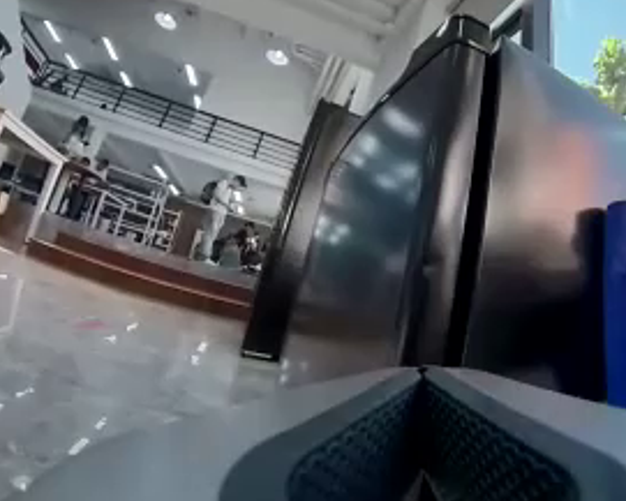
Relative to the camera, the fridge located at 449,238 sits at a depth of 0.186m.
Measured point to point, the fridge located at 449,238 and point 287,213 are 1.298m apart.
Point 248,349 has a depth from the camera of 1.380m.
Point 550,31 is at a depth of 1.207m.
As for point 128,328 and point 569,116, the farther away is point 128,328.
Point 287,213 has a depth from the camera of 1.464m.
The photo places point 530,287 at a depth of 0.192m.
